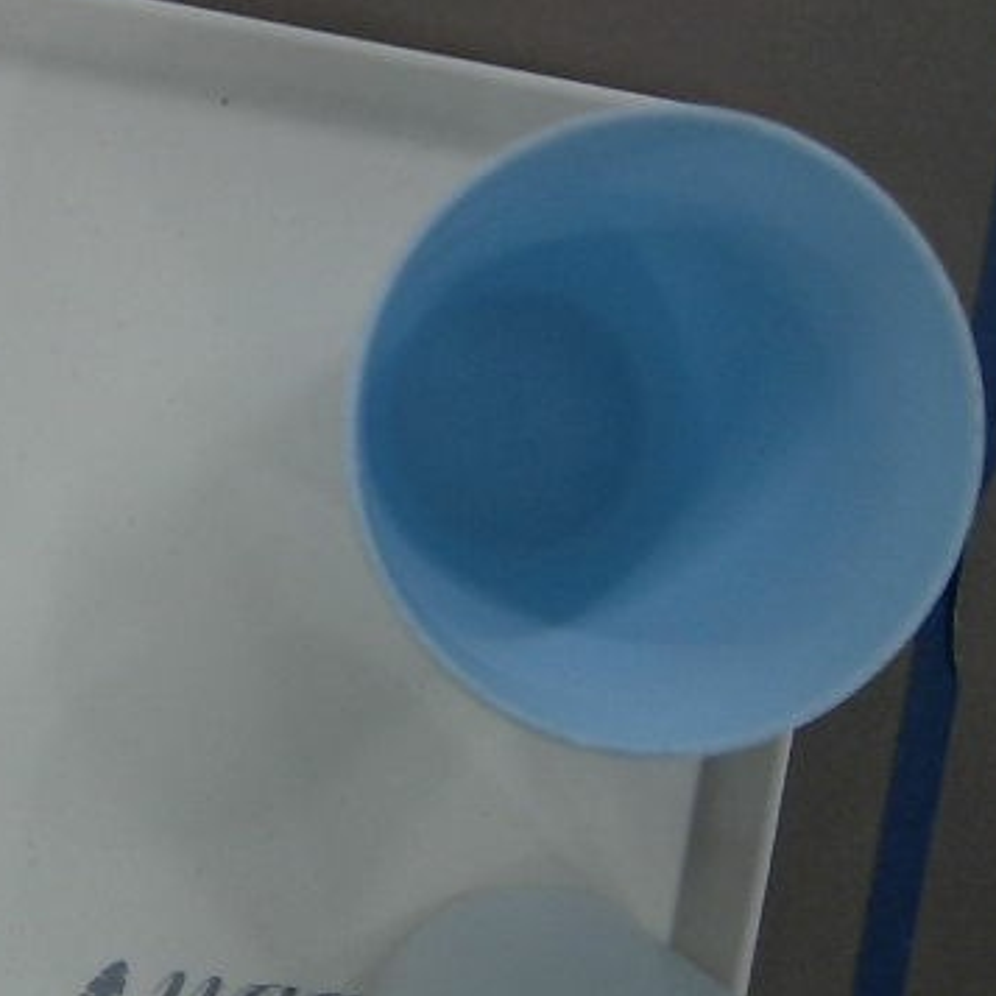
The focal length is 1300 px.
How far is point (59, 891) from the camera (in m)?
0.231
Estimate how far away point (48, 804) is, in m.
0.231
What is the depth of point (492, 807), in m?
0.236
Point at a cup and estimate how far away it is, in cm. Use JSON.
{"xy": [668, 386], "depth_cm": 22.3}
